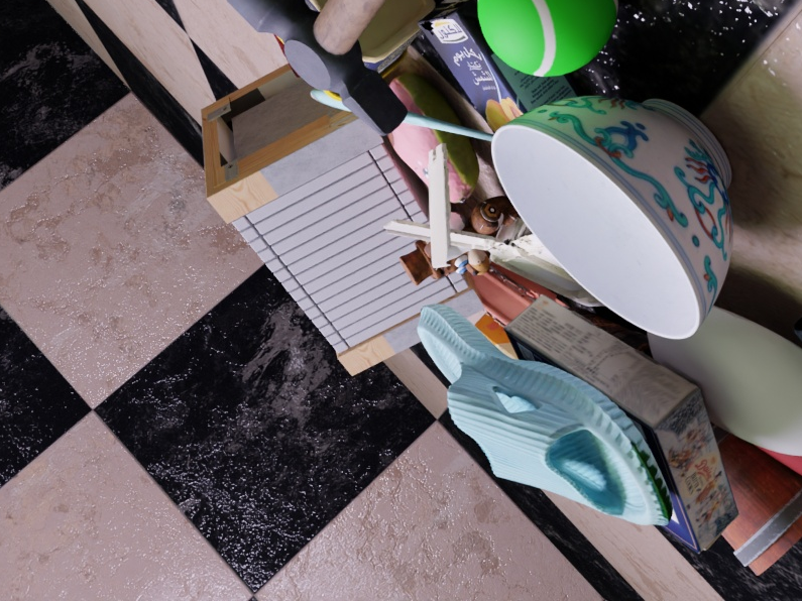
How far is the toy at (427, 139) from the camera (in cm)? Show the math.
Endpoints: (390, 80), (474, 190)
Physical size ≈ 11.0 cm
Apparent size = √((474 − 390)² + (190 − 80)²) = 138 px
Focal length ≈ 930 px
Depth = focal length × physical size ÷ apparent size = 930 × 11.0 ÷ 138 = 74.1 cm
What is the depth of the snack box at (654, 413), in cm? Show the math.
Endpoints: (540, 296), (731, 522)
Physical size ≈ 20.0 cm
Apparent size = √((731 − 540)² + (522 − 296)²) = 296 px
Depth = focal length × physical size ÷ apparent size = 930 × 20.0 ÷ 296 = 62.8 cm
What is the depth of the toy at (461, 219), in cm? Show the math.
Endpoints: (503, 196), (416, 284)
Physical size ≈ 10.3 cm
Apparent size = √((503 − 416)² + (284 − 196)²) = 124 px
Depth = focal length × physical size ÷ apparent size = 930 × 10.3 ÷ 124 = 77.2 cm
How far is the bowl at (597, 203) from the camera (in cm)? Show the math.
Endpoints: (651, 99), (650, 333)
Physical size ≈ 12.3 cm
Apparent size = √((651 − 650)² + (333 − 99)²) = 234 px
Depth = focal length × physical size ÷ apparent size = 930 × 12.3 ÷ 234 = 48.9 cm
